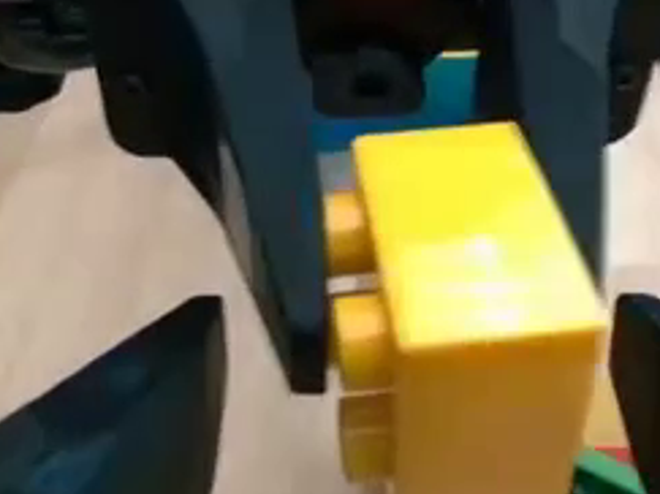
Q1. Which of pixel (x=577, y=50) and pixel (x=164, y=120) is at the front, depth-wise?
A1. pixel (x=577, y=50)

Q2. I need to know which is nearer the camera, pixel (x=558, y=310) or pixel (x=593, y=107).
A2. pixel (x=558, y=310)

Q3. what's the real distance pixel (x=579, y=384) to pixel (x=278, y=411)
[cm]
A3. ~30.9 centimetres

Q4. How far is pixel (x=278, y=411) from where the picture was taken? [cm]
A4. ~38.6 centimetres

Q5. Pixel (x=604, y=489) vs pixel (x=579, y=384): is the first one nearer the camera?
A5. no

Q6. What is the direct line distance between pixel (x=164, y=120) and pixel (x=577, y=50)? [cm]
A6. ~7.0 centimetres

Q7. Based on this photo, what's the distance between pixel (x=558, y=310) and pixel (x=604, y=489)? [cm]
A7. ~24.5 centimetres

